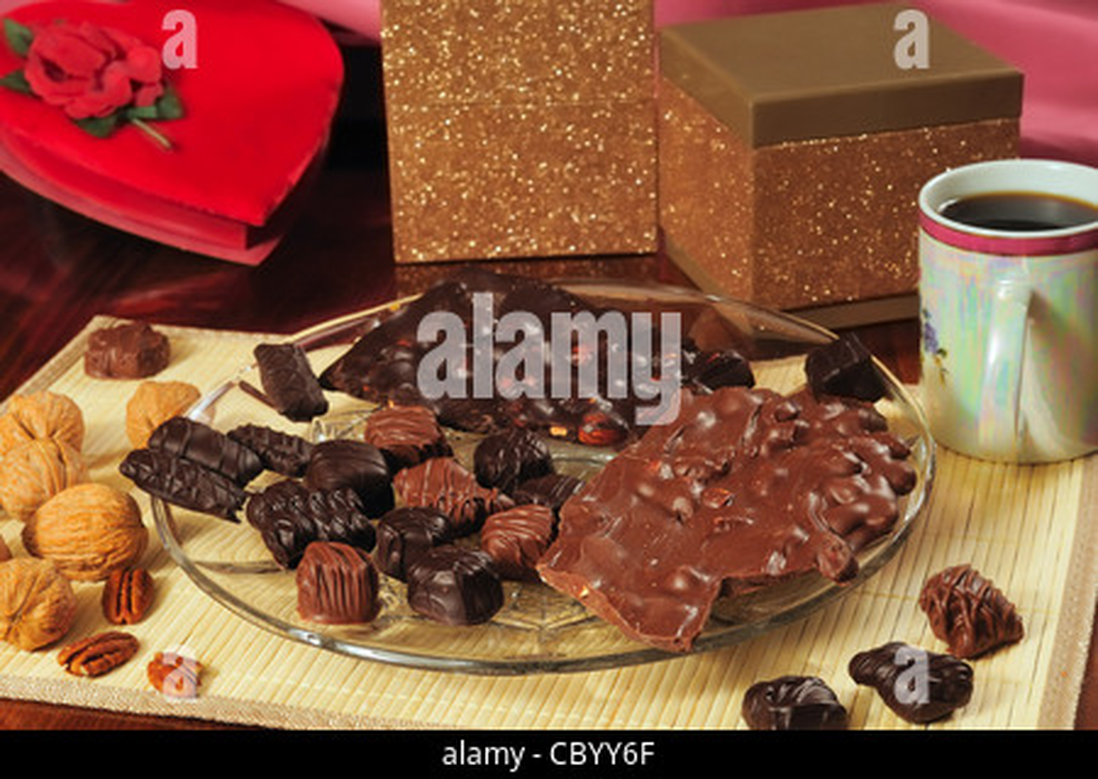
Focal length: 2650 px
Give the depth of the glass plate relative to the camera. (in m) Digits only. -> 0.895
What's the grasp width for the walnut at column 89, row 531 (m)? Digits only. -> 0.034
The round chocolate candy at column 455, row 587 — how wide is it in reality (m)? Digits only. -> 0.031
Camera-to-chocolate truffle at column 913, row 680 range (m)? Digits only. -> 0.854
